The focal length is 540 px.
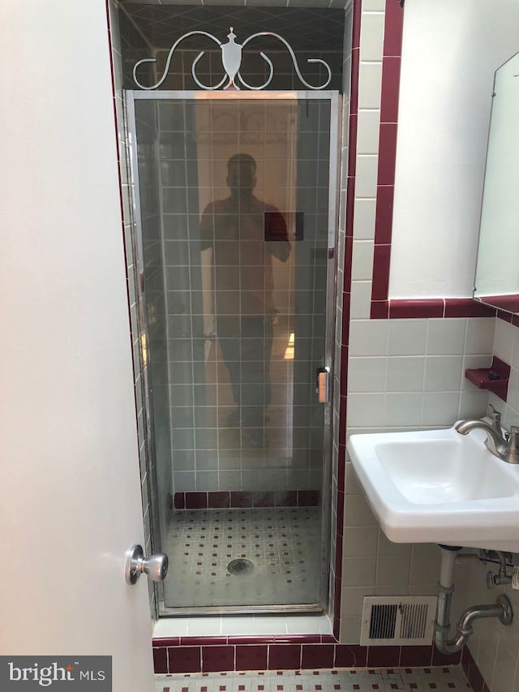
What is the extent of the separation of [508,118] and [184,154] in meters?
1.16

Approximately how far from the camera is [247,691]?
6.06 feet

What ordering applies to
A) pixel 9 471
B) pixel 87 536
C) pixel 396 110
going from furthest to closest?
pixel 396 110
pixel 87 536
pixel 9 471

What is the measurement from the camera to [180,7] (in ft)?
5.63

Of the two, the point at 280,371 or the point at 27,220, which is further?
the point at 280,371

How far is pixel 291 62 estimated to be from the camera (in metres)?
2.01

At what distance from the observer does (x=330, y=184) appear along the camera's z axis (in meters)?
1.78

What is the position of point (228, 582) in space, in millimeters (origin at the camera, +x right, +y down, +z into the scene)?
(-125, 952, 2168)

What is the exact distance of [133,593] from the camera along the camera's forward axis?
0.98 m

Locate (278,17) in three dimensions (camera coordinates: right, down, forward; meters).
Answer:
(0.06, -1.10, 1.80)

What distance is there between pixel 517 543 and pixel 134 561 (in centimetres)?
92

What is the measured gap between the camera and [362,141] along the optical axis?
1.56 meters

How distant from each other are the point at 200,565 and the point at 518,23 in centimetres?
219

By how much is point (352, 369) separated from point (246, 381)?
0.81 m

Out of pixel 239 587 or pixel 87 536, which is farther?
pixel 239 587

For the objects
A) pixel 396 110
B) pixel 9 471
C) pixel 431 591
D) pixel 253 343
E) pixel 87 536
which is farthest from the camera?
pixel 253 343

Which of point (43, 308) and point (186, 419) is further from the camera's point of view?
point (186, 419)

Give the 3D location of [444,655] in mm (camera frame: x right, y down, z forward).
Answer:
(662, 1104, 1928)

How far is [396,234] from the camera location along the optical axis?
1.65 meters

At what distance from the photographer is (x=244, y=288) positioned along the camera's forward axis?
229cm

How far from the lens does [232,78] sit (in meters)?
1.72

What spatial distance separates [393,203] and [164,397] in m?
1.22

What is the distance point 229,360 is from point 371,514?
0.93 meters
